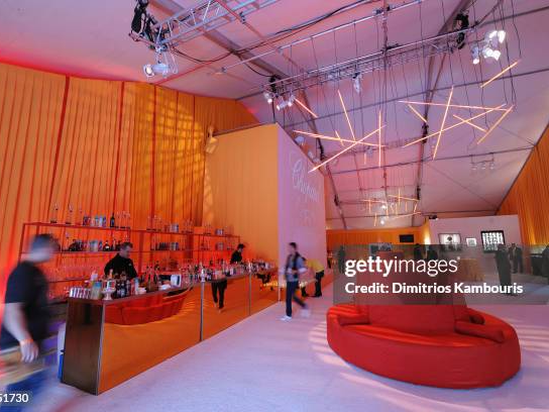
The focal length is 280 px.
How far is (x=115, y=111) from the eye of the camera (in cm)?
592

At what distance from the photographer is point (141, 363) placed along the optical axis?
10.8 feet

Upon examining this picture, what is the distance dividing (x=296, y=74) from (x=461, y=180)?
11.4 m

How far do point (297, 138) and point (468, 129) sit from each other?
6903 mm

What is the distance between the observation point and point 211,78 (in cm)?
736

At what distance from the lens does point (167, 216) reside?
6.87m

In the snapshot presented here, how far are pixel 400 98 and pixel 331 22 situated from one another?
5.27m

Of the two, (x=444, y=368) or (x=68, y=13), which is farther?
(x=68, y=13)

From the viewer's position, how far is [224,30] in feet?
18.9

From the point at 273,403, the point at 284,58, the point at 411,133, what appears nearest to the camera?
the point at 273,403

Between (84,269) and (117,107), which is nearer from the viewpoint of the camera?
(84,269)

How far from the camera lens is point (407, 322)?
11.1 ft

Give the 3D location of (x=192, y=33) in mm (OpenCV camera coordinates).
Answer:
(-1496, -3135, 5184)

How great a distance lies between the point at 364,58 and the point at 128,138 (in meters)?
5.66

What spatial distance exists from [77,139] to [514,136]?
48.5 ft

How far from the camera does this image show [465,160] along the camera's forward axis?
42.3 feet

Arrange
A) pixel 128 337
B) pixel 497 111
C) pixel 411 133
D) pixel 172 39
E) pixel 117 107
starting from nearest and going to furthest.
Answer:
pixel 128 337
pixel 172 39
pixel 117 107
pixel 497 111
pixel 411 133

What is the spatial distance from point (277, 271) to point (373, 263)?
3.59 metres

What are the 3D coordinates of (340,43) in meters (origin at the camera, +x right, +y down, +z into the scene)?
(1.56, -3.83, 6.68)

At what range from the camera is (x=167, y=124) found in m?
7.12

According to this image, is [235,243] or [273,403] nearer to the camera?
[273,403]

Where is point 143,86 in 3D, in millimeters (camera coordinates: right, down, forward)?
(-3005, -2754, 6565)

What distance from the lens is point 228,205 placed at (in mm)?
7890
